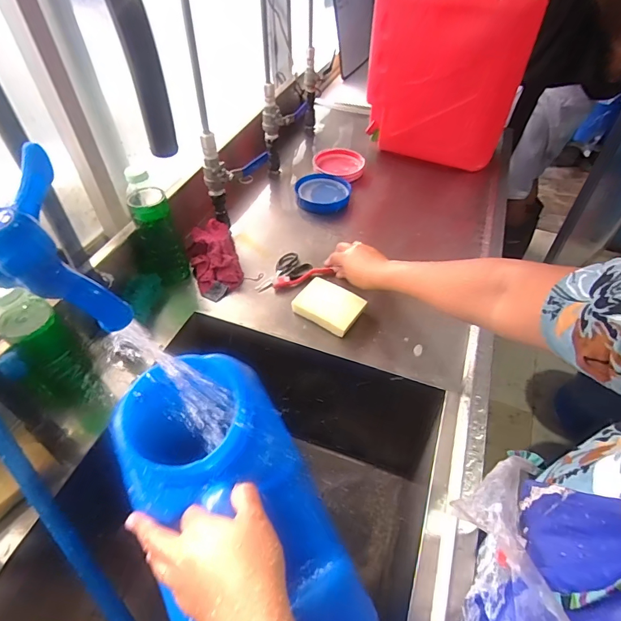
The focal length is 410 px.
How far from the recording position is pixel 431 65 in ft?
2.705

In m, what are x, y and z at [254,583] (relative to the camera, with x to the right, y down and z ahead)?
(-0.038, 0.184, 0.279)

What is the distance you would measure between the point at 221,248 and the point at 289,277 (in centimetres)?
13.1

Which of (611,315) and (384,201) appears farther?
(384,201)

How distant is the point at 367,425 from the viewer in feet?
2.797

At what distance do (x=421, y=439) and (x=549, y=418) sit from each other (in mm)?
905

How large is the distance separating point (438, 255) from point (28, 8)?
0.726m

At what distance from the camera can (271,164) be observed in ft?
3.090

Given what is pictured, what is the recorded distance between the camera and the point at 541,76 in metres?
1.205

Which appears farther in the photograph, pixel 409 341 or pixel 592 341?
pixel 409 341

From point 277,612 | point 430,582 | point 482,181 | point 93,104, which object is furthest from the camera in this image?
point 482,181

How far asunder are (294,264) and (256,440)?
0.416 metres

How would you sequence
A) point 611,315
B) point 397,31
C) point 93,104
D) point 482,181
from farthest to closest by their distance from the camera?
point 482,181 → point 397,31 → point 93,104 → point 611,315

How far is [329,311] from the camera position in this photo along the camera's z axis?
25.67 inches

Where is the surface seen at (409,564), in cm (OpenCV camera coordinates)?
(18.2, 46.5, 75.0)

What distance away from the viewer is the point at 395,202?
866 millimetres

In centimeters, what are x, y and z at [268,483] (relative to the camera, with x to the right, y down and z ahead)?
(-4.1, 16.7, 39.6)

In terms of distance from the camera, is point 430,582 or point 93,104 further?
point 93,104

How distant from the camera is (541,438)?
1.417 metres

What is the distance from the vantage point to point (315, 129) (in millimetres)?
1104

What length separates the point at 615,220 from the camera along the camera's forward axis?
1962 millimetres

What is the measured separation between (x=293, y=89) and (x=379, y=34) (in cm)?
33.0

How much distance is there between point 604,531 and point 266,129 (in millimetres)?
865
